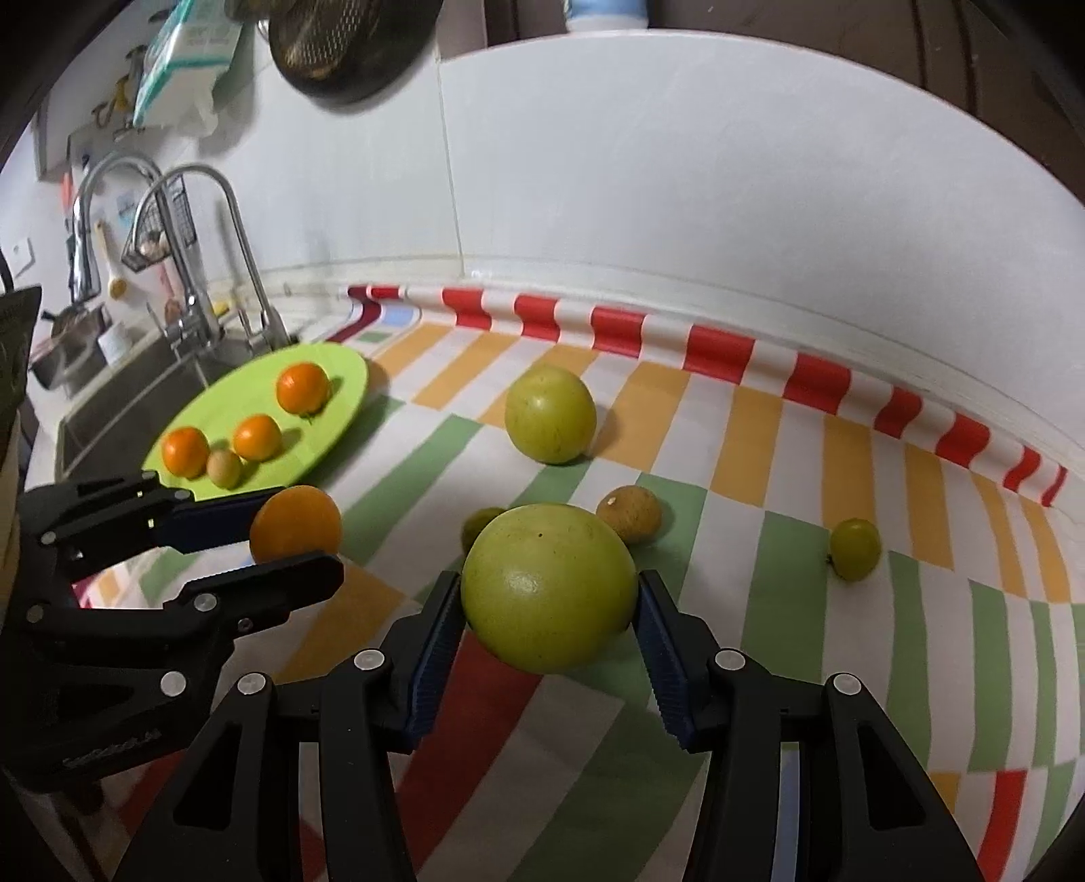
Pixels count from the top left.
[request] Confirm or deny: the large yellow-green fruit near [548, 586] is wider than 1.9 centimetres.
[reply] Yes.
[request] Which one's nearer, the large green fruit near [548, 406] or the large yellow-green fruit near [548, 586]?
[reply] The large yellow-green fruit.
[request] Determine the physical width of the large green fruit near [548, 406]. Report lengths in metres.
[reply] Around 0.047 metres.
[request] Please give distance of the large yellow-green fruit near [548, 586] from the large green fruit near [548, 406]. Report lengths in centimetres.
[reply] Around 12.3 centimetres.
